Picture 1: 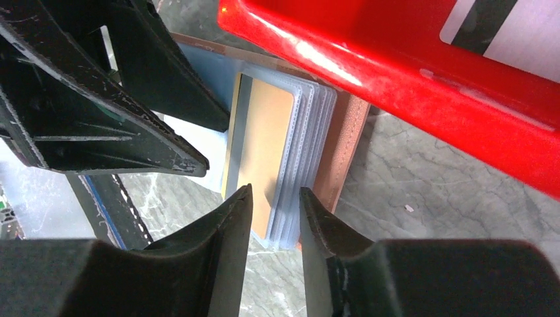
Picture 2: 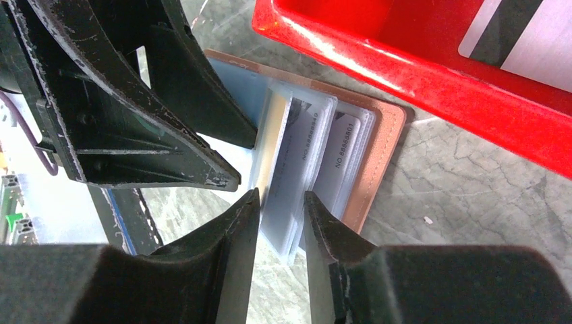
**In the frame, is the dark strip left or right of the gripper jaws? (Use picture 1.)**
right

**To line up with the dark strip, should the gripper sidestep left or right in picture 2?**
right

